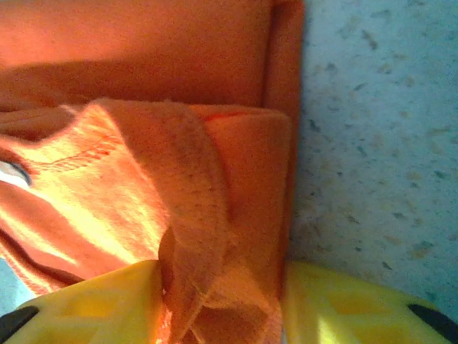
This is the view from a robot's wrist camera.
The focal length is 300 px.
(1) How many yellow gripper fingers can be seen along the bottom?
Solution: Two yellow fingers
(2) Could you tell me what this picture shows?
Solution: It shows folded orange fabric with stitched edges lying on a pale speckled surface, with yellow gripper fingers at the bottom.
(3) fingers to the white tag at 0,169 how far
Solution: About 3in.
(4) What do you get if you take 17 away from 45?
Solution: Taking 17 away from 45 leaves 28.
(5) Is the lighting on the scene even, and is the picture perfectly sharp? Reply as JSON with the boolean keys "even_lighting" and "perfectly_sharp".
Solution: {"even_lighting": false, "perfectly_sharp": false}
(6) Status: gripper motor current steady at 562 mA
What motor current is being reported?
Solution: 562 mA
